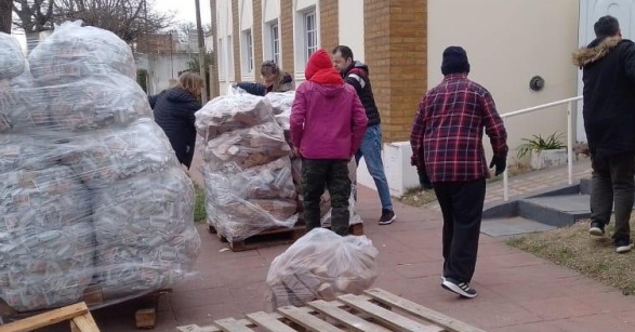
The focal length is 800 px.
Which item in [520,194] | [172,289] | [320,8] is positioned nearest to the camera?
[172,289]

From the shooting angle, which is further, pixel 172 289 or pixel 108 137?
pixel 172 289

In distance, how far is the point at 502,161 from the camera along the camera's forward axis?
5.88m

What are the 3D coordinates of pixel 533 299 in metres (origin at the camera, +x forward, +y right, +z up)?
(5.74, 1.58, -0.97)

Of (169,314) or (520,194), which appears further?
(520,194)

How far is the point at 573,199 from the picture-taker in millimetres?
8436

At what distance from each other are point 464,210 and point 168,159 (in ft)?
6.95

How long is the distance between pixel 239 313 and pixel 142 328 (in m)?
0.70

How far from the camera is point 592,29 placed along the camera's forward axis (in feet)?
32.8

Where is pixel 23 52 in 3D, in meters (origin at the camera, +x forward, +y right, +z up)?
(5.23, -1.86, 0.72)

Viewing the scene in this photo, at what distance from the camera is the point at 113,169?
16.9ft

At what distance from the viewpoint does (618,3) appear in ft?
32.1

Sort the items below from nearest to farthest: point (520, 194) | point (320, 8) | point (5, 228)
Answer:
1. point (5, 228)
2. point (520, 194)
3. point (320, 8)

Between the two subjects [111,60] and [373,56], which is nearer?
[111,60]

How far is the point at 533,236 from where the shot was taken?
7.52m

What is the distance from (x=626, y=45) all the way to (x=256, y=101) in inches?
133

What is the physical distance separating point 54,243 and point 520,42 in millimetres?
7150

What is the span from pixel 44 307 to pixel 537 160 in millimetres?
6852

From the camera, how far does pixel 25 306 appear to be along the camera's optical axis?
16.5 feet

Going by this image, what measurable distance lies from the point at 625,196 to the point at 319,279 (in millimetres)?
2981

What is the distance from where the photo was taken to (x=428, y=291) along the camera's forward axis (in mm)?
6092

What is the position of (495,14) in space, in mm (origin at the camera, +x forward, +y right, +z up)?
(10227, 2302, 1953)

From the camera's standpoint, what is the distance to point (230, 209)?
25.0ft
